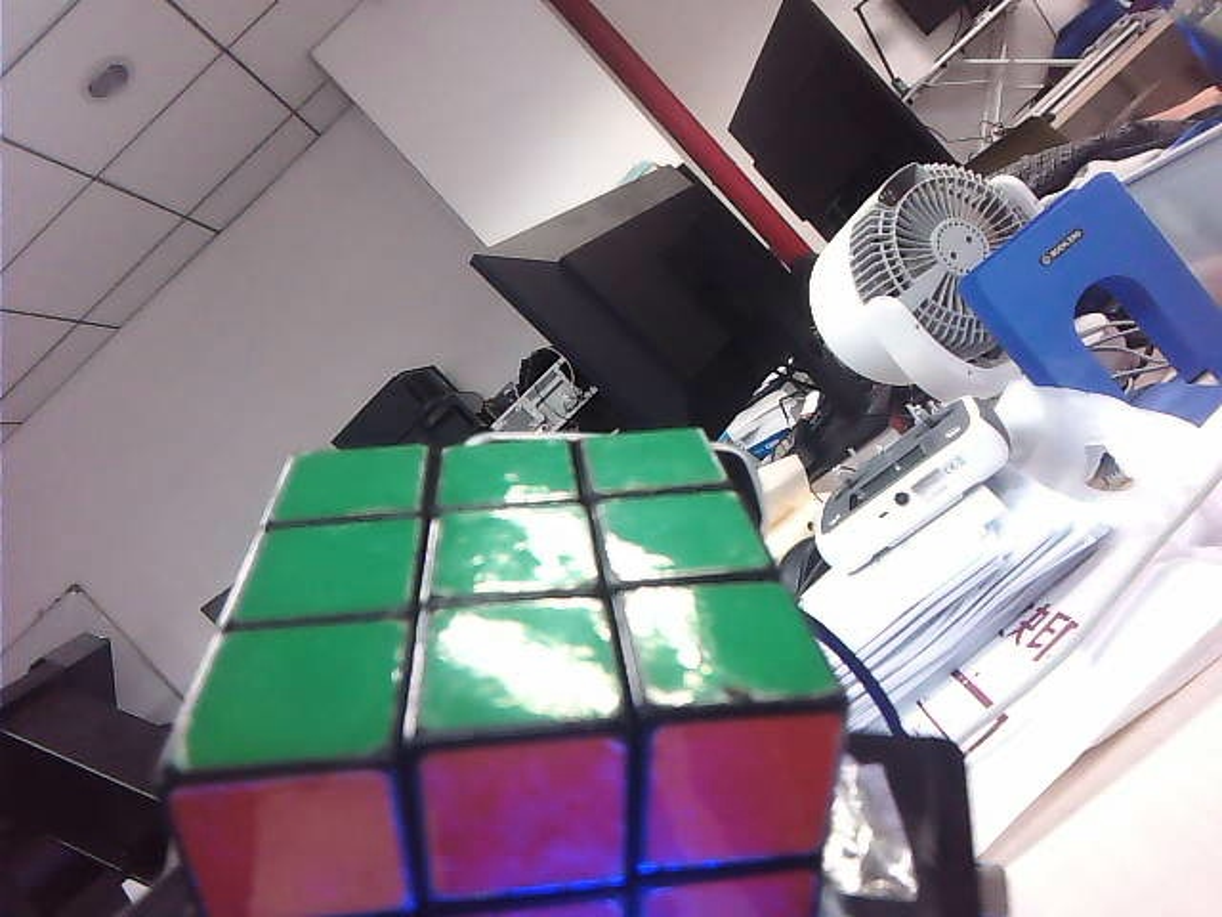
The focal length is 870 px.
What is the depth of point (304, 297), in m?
3.59
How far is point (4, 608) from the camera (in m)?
3.76
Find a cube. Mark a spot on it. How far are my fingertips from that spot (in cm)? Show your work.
Where the fingertips would meet: at (541, 794), depth ≈ 9.6 cm
Cube: at (516, 679), depth ≈ 7.6 cm
Forward = object depth - fingertip depth = 7.6 - 9.6 = -2.0 cm
Right of the fingertips ≈ 0.0 cm
Down from the fingertips ≈ -1.8 cm
Distance = √(forward² + right² + down²) = √((-2.0)² + 0.0² + (-1.8)²) = 2.7 cm
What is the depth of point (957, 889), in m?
0.17
